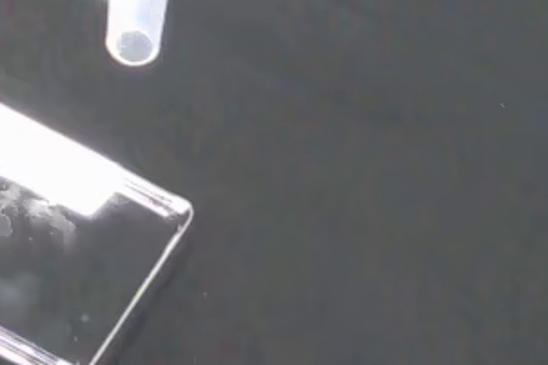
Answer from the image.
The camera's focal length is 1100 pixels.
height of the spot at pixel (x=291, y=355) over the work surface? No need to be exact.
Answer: around 0 mm
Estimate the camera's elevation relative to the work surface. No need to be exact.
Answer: around 368 mm
